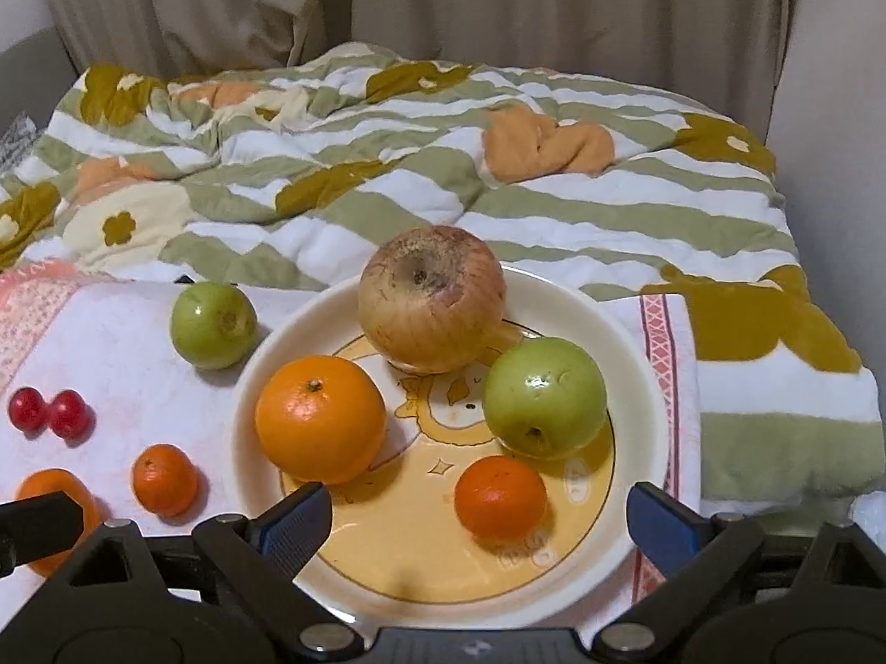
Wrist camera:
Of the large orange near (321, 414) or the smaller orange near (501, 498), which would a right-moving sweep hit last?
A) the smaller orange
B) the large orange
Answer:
A)
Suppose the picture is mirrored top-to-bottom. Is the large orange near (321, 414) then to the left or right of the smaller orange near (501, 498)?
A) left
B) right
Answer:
A)
